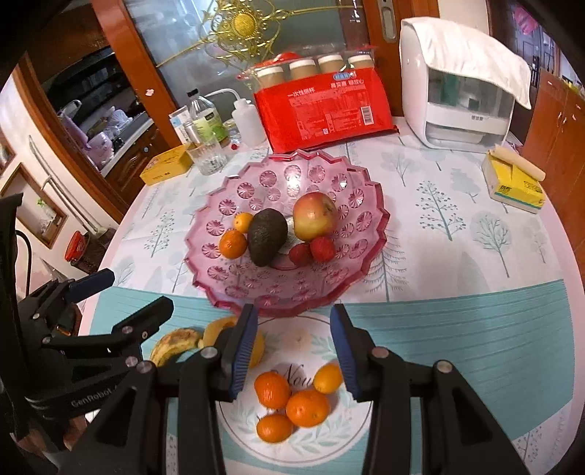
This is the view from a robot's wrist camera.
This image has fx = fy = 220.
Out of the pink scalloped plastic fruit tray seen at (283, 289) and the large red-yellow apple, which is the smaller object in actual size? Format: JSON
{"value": "large red-yellow apple"}

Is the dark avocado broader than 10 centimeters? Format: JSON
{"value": false}

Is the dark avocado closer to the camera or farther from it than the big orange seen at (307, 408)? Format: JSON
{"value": "farther"}

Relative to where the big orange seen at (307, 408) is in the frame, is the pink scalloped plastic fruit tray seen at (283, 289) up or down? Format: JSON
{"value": "up"}

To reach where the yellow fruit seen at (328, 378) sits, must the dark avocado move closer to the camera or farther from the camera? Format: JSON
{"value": "closer"}

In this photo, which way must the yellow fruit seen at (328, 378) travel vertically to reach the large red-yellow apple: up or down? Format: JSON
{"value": "up"}

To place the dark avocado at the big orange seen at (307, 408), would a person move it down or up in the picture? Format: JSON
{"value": "down"}

